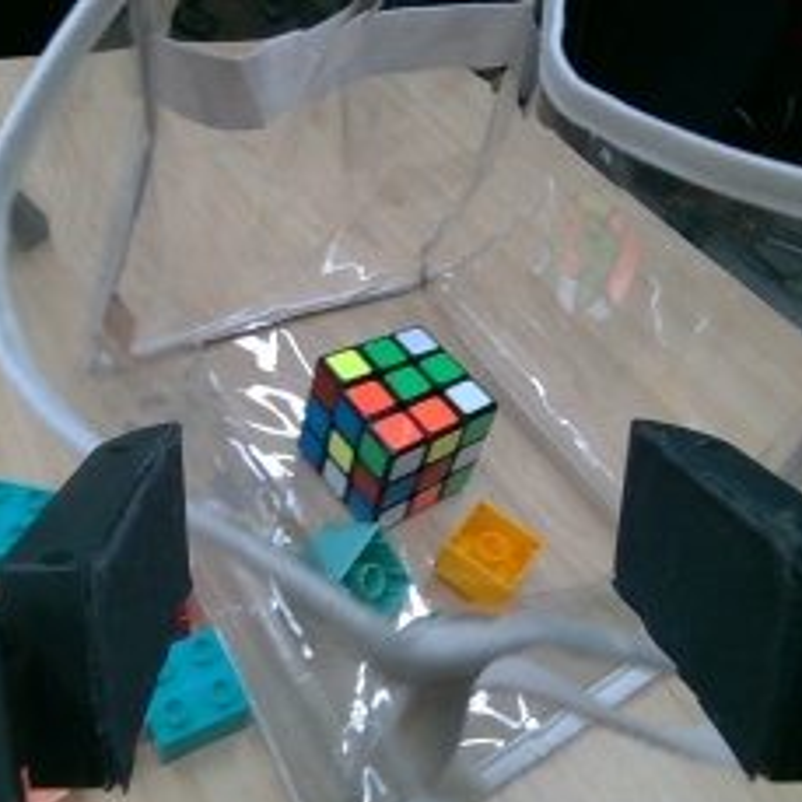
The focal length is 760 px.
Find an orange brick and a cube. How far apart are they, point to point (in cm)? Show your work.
Orange brick: pixel (488, 555), depth ≈ 30.6 cm
Cube: pixel (393, 425), depth ≈ 29.2 cm
Offset across the image ≈ 6.5 cm
Depth offset = 30.6 − 29.2 = 1.4 cm
Distance = √(offset across the image² + depth offset²) = √(6.5² + 1.4²) = 6.6 cm
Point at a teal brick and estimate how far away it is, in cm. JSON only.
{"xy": [362, 565], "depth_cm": 28.9}
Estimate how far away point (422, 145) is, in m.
0.380
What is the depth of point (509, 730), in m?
0.278
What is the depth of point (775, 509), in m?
0.077
